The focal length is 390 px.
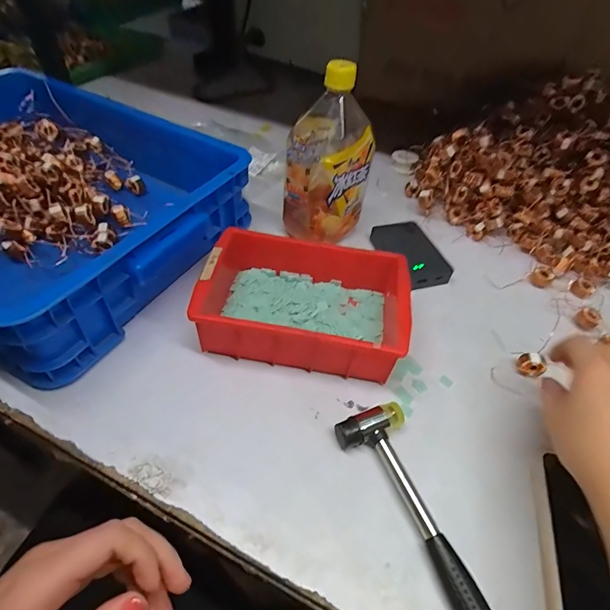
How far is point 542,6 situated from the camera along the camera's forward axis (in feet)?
2.033

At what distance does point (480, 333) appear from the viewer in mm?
434

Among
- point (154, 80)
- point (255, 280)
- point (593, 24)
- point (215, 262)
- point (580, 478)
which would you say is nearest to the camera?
point (580, 478)

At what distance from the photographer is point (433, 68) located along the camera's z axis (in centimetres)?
75.1

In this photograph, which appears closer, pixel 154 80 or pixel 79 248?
pixel 79 248

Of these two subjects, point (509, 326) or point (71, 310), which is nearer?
point (71, 310)

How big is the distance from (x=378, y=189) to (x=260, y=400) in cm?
39.8

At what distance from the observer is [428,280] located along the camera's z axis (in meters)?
0.473

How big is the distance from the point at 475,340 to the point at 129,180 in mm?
476

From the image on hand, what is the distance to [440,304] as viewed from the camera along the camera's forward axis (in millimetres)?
457

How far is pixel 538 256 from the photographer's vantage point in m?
0.517

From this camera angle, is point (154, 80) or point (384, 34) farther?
point (154, 80)

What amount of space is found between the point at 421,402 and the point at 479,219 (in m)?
0.298

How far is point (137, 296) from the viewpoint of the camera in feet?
1.251

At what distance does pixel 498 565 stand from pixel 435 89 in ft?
2.609

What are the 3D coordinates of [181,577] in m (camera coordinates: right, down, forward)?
(-0.075, 0.165, 0.236)

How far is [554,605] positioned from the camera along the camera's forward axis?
0.881ft

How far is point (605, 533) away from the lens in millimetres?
229

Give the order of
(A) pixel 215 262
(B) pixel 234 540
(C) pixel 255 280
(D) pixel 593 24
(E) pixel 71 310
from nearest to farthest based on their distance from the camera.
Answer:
1. (B) pixel 234 540
2. (E) pixel 71 310
3. (A) pixel 215 262
4. (C) pixel 255 280
5. (D) pixel 593 24

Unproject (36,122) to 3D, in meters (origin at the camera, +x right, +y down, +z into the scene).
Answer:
(-0.372, -0.252, 0.538)

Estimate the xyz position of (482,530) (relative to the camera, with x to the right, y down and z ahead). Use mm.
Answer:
(145, 185, 318)

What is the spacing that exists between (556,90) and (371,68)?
35.8 centimetres

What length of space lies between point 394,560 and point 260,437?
140 mm
